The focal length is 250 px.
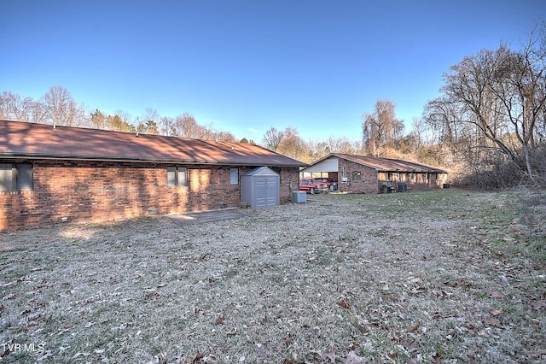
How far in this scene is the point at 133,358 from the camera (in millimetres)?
2521

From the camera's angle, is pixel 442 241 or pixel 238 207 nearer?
pixel 442 241

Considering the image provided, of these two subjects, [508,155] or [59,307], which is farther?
[508,155]

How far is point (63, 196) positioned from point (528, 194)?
19.4 meters

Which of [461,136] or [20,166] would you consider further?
[461,136]

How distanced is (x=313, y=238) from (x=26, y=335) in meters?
5.77

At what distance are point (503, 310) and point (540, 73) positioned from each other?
17.1m

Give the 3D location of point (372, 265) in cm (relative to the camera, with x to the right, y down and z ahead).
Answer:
(195, 163, 494)

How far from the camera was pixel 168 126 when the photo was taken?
40.0 m

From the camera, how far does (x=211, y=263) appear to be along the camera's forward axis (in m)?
5.22

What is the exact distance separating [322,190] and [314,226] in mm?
16878

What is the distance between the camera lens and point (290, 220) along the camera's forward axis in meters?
9.80

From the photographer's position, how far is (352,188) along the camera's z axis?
77.9 ft

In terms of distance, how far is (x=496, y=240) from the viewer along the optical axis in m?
6.16

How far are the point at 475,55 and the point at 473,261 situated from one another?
19.4 m

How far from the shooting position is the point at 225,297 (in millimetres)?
3764

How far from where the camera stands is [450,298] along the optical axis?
357cm

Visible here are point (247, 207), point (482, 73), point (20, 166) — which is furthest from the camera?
point (482, 73)

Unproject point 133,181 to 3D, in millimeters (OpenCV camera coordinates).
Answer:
(-5962, -18, 10766)

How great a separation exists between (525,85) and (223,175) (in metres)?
17.9

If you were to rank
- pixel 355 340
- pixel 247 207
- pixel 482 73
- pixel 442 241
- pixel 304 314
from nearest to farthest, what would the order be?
pixel 355 340 → pixel 304 314 → pixel 442 241 → pixel 247 207 → pixel 482 73

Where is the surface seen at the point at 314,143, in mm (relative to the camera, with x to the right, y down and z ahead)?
(8943, -8390, 54438)

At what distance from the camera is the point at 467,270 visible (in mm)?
4531
